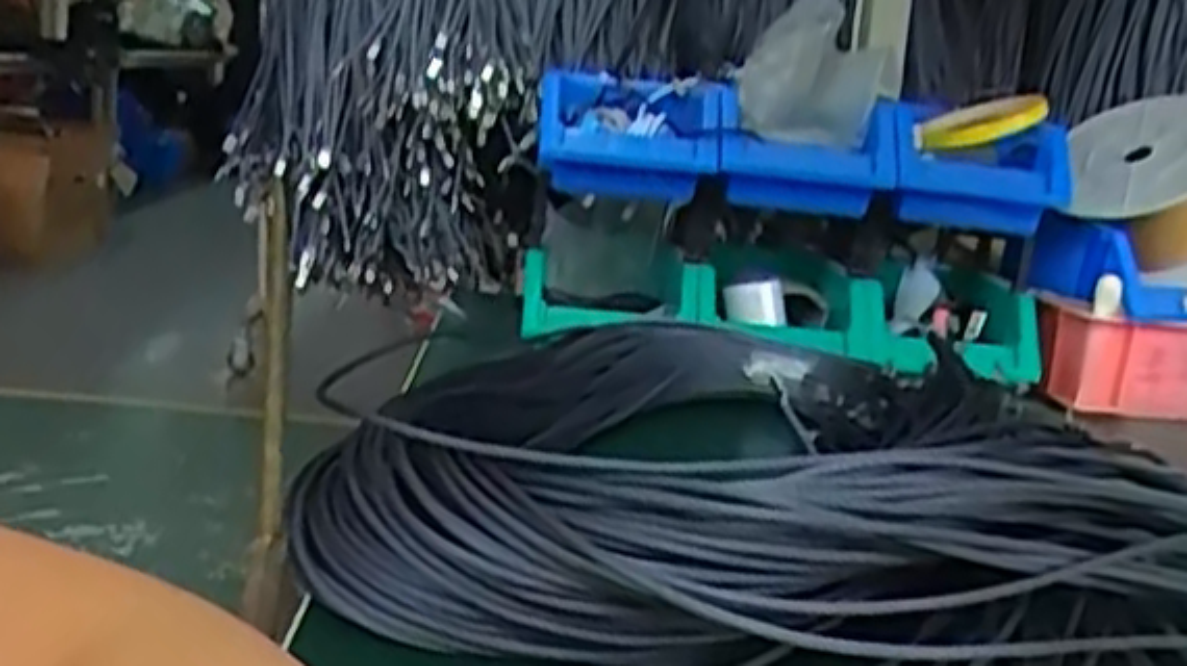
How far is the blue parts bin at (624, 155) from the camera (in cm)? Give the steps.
Endpoints: (539, 116), (737, 129)
Real size: about 15.0 cm
Size in the image = sqrt((737 - 539)^2 + (129 - 116)^2) = 198 px
Focal length: about 1270 px
Distance = focal length * real size / size in the image = 1270 * 15.0 / 198 = 96.2 cm
